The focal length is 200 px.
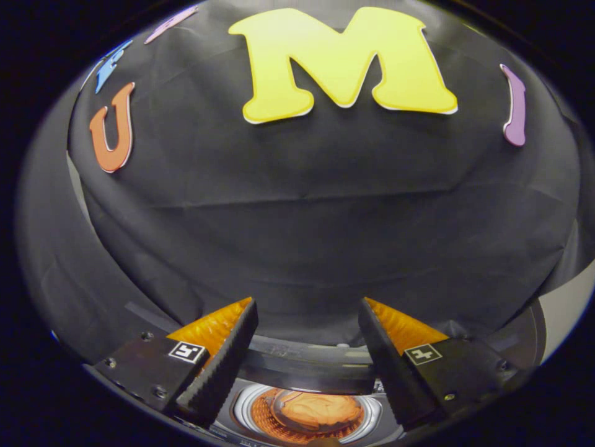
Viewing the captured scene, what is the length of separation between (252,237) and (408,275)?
0.415m

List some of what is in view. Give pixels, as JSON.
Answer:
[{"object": "clothes", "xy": [320, 408]}, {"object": "washing machine", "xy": [308, 369]}]

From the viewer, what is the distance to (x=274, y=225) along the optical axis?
435 millimetres

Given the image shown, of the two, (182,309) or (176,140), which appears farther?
(182,309)

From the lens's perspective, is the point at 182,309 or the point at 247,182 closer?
the point at 247,182

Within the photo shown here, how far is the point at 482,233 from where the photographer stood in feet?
1.062

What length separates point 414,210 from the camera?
0.343m

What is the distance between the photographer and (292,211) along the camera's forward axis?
0.404 metres

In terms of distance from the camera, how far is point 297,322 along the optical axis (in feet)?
2.270

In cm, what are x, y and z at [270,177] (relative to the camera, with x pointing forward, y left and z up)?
(36.7, 5.2, 9.8)

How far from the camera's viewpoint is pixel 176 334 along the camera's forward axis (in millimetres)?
79

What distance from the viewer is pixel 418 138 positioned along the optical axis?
26.3cm

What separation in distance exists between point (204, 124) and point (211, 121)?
0.055 ft

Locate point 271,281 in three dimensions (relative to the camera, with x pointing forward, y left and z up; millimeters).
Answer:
(569, 79, -197)

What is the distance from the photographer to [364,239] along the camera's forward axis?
1.341ft

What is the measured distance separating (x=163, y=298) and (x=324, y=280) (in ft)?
2.718

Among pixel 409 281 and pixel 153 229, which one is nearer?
pixel 409 281

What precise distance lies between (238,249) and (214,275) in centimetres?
22.0
